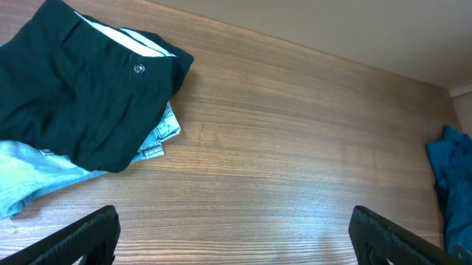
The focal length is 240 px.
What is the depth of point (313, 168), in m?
0.557
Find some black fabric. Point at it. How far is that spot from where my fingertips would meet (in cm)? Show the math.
Where the fingertips would meet: at (234, 217), depth ≈ 9.5 cm
Black fabric: at (82, 106), depth ≈ 35.0 cm
Forward = object depth - fingertip depth = 35.0 - 9.5 = 25.5 cm
Right of the fingertips ≈ -22.5 cm
Down from the fingertips ≈ -7.3 cm
Total distance = sqrt(forward^2 + right^2 + down^2) = sqrt(25.5^2 + (-22.5)^2 + (-7.3)^2) = 34.8 cm
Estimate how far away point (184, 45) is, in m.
0.536
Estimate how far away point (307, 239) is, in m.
0.496
